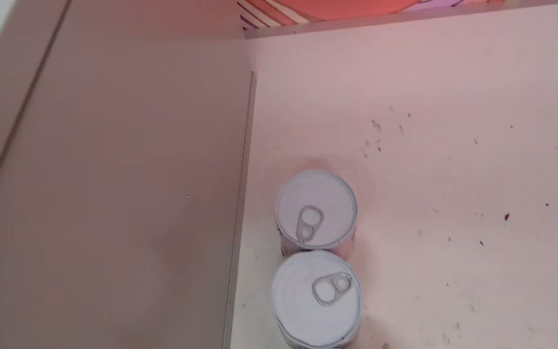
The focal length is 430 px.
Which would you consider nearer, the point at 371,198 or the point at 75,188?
the point at 75,188

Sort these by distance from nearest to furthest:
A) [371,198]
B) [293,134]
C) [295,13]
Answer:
1. [371,198]
2. [293,134]
3. [295,13]

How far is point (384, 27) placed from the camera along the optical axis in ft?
1.921

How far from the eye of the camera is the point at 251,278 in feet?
1.443

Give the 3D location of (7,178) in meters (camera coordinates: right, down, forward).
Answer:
(-0.084, 0.001, 0.122)

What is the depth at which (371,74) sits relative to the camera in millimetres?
550

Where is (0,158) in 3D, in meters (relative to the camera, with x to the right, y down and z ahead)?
(-0.085, -0.005, 0.120)

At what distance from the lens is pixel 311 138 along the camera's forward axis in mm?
514

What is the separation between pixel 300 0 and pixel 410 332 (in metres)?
0.422

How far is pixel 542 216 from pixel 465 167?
7.8 centimetres

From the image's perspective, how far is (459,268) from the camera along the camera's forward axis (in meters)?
0.427

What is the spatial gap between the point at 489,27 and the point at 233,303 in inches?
17.38

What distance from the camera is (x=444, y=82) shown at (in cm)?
53.1

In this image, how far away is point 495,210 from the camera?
45.0cm

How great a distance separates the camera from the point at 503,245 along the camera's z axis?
1.422ft

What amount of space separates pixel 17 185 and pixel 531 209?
0.453 metres

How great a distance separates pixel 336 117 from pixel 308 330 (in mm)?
252

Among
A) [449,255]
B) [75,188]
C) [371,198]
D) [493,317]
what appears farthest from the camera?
[371,198]

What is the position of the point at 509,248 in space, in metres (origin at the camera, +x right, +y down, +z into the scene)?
(0.208, 0.063, 0.431)

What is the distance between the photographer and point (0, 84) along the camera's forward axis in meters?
0.119

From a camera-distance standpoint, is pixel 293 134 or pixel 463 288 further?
pixel 293 134

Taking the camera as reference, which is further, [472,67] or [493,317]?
[472,67]

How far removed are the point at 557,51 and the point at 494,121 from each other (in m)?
0.119
